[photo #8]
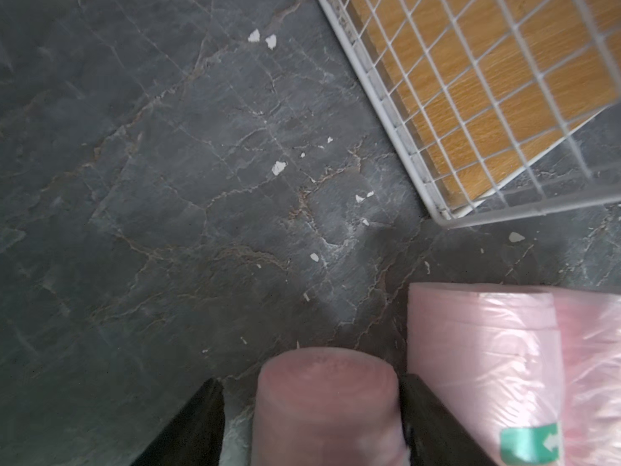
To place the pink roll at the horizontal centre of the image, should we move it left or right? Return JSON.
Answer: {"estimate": "left"}
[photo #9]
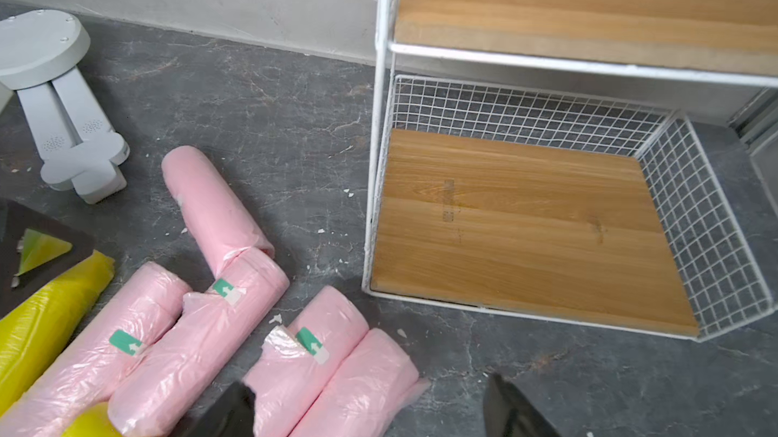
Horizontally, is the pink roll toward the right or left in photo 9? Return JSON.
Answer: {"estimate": "left"}
